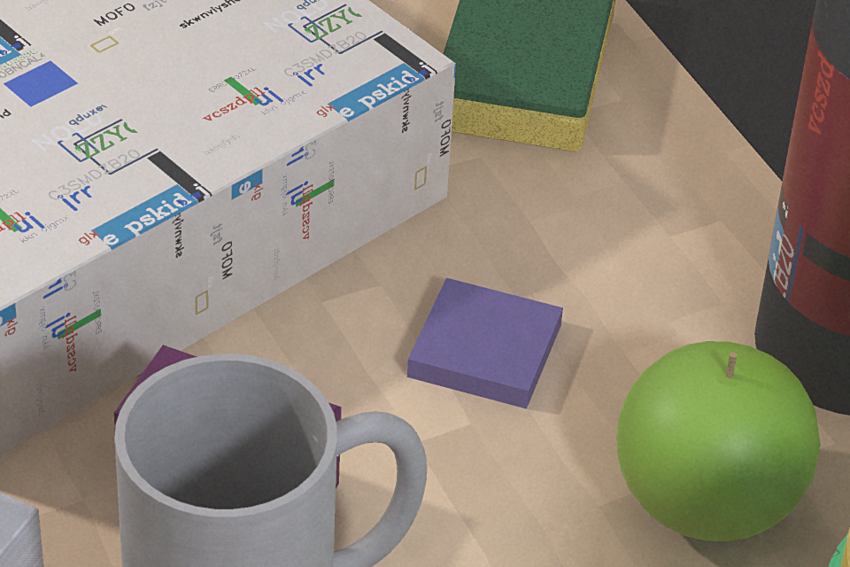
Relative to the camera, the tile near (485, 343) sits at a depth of 963 millimeters.
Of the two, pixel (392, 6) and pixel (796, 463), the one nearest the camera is pixel (796, 463).
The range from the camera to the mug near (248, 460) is 845 millimeters.
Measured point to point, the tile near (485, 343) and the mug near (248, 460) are 147 millimeters apart.
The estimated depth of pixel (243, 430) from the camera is 835 millimeters.
